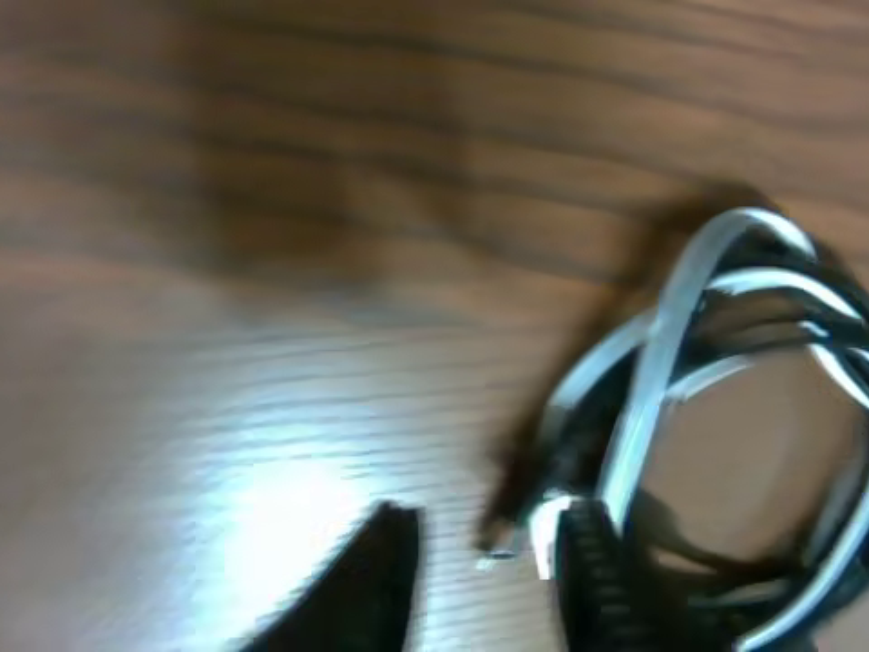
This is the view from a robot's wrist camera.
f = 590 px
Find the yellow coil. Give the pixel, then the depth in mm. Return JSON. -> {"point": null, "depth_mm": null}
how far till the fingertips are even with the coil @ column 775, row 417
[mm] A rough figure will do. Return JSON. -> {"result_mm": 84}
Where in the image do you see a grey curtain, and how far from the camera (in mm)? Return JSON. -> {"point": null, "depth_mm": null}
